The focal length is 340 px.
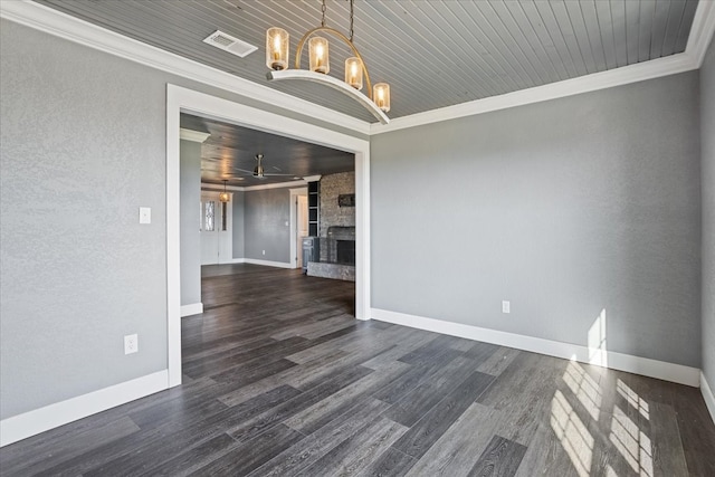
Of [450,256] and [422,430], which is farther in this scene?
[450,256]

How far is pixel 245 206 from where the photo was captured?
38.1ft

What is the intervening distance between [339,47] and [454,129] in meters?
1.85

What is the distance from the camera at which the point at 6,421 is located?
2.02 metres

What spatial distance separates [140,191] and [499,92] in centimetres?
338

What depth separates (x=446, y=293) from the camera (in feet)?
13.2

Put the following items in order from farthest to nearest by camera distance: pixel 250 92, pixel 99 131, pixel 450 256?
pixel 450 256 > pixel 250 92 > pixel 99 131

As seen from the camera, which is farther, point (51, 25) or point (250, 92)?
point (250, 92)

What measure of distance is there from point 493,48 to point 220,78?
2247 millimetres

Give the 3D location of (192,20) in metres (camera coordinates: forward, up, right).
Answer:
(2.24, 1.42, -1.07)

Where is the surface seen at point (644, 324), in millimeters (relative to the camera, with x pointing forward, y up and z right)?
(2887, -722, 2406)

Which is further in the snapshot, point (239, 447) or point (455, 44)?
point (455, 44)

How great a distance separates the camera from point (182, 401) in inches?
98.4

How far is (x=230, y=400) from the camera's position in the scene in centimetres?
251

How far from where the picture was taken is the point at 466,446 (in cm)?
198

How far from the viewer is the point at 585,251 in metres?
3.14

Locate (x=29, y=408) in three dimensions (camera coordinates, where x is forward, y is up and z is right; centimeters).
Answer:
(211, -104, -201)

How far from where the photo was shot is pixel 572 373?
2.94 metres

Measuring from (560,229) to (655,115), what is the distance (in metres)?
1.15

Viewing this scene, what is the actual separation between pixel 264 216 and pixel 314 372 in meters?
8.58

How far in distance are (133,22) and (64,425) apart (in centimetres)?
265

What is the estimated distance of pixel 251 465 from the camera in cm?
182

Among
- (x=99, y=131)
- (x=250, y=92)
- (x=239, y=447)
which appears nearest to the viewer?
(x=239, y=447)
